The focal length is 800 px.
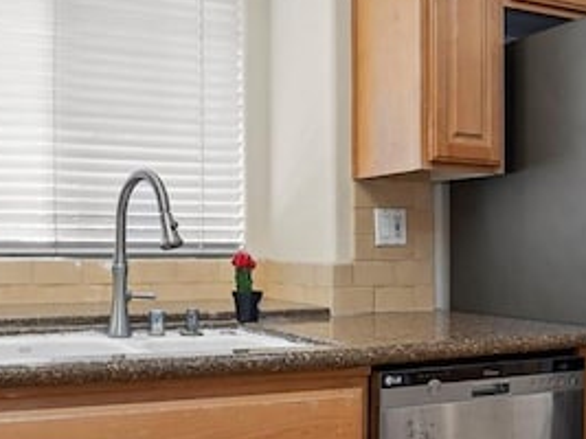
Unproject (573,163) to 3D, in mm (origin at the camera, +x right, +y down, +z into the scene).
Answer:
(738, -144, 2235)

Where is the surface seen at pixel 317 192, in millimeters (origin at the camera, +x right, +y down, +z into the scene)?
(70, -84, 2578)

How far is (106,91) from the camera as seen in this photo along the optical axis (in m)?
2.53

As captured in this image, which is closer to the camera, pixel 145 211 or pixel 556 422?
pixel 556 422

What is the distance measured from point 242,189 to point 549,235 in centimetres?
100

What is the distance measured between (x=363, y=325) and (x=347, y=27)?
0.94 meters

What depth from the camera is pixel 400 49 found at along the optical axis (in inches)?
93.4

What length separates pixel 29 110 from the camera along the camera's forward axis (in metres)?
2.41

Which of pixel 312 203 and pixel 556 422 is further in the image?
pixel 312 203

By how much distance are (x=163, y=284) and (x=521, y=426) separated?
3.82ft

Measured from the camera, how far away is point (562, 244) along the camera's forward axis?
2258 millimetres

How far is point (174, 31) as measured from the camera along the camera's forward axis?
2662 mm

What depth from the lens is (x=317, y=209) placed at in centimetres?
258

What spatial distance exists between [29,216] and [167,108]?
58 centimetres

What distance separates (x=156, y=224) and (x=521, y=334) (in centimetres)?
118

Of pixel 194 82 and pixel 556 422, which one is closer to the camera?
pixel 556 422

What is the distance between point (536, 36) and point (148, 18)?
1185mm

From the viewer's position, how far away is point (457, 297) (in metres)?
2.65

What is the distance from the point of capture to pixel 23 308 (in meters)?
2.25

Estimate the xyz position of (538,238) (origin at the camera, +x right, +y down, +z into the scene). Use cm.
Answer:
(68, 6, 234)
